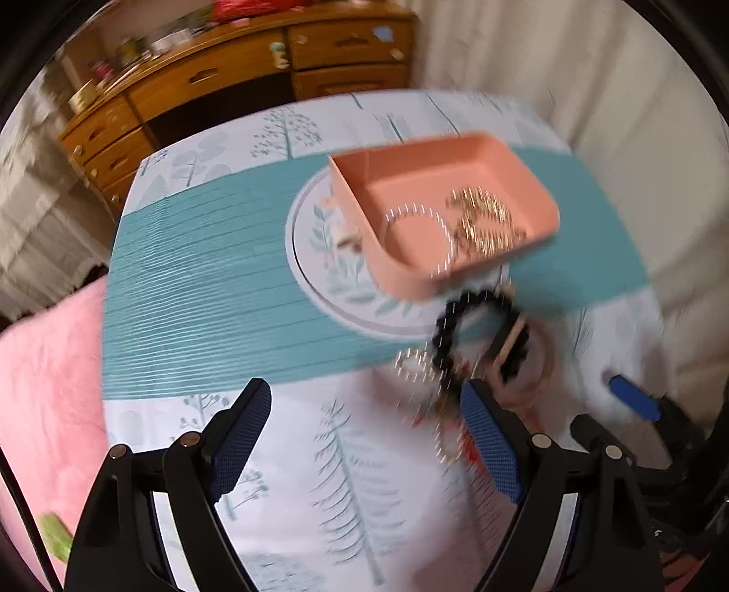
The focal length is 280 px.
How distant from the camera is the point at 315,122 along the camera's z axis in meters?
0.291

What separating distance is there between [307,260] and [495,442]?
7.56 inches

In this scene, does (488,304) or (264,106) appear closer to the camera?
(488,304)

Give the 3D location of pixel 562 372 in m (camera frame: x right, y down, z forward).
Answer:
(0.172, 0.055, 0.193)

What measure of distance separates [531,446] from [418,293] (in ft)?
0.462

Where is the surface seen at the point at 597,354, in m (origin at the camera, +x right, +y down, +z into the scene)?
(0.225, 0.044, 0.197)

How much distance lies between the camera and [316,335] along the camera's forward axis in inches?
8.06

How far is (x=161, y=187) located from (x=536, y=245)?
16.54 inches

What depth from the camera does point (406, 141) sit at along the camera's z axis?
0.698ft

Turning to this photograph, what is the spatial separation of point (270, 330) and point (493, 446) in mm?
173

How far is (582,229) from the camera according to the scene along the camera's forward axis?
24.4cm

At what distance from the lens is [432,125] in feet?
0.954

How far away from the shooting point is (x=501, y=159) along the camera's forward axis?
23.2 centimetres

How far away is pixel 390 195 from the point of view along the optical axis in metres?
0.246

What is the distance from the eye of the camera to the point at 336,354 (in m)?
0.200

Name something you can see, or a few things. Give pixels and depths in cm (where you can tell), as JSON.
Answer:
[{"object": "pink tray", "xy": [456, 182], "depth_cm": 25.5}, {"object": "black bead bracelet", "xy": [455, 317]}]

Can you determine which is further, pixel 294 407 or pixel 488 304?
pixel 488 304

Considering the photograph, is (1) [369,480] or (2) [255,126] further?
(2) [255,126]
